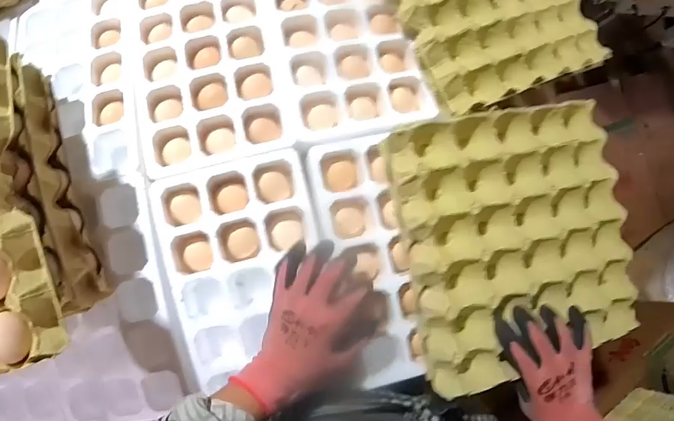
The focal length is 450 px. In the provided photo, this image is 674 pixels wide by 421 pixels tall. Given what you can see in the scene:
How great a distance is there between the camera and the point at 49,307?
11.34 inches

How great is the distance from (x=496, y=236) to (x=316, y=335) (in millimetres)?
228

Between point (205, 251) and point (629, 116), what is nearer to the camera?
point (205, 251)

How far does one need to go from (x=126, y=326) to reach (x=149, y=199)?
5.97 inches

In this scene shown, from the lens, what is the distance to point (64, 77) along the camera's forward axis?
49.6 centimetres

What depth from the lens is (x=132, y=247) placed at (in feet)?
1.58

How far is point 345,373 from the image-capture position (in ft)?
1.53

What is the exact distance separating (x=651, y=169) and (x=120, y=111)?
1.92 m

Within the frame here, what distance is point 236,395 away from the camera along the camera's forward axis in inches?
15.86

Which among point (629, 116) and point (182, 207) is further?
point (629, 116)

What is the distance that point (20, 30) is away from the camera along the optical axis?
0.49 meters

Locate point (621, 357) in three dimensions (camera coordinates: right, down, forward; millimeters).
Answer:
(658, 337, 846)

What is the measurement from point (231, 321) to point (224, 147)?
0.675 ft

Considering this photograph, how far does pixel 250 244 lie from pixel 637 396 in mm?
803

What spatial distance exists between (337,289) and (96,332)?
29.7cm

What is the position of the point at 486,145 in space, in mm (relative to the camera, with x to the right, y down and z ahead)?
(165, -73, 476)

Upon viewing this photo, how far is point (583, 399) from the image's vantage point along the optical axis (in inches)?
15.38

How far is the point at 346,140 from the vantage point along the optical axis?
523mm

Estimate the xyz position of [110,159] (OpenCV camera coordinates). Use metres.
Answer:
(-0.303, -0.070, 0.544)

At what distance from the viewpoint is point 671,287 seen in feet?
4.66
